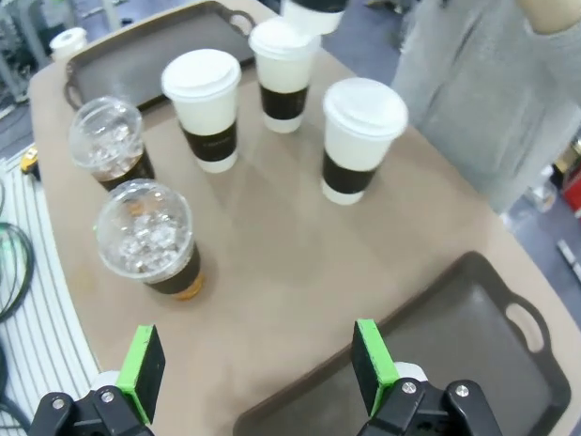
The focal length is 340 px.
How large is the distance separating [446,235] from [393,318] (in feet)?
0.529

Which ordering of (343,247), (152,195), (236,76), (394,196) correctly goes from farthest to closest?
(394,196) → (343,247) → (236,76) → (152,195)

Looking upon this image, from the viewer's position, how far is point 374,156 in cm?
36.3

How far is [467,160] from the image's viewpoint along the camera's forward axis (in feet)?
1.826

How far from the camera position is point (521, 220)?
5.329ft

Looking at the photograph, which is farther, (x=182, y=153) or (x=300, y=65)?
(x=182, y=153)

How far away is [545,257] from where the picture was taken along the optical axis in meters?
1.523

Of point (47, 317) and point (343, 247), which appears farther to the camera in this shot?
point (47, 317)

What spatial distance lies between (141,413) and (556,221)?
7.516ft

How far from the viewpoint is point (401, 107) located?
13.30 inches

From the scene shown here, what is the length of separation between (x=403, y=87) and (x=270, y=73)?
1.053ft

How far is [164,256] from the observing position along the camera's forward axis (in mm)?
257

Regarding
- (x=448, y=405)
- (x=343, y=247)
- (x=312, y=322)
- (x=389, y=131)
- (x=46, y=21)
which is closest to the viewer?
(x=448, y=405)

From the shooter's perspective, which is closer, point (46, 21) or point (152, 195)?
point (152, 195)

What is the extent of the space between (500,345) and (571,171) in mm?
2080

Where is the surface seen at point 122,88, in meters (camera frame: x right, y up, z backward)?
(-0.320, 0.247, -0.562)

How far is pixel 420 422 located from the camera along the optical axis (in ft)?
0.299

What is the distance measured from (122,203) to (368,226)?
0.312 m

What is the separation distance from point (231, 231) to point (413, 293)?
250 millimetres

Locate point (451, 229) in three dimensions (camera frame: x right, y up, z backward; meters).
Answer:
(0.235, -0.016, -0.459)

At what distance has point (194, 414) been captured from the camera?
328 millimetres

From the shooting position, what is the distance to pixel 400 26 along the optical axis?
231.8 centimetres

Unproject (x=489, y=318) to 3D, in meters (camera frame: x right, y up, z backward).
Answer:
(0.271, -0.135, -0.394)
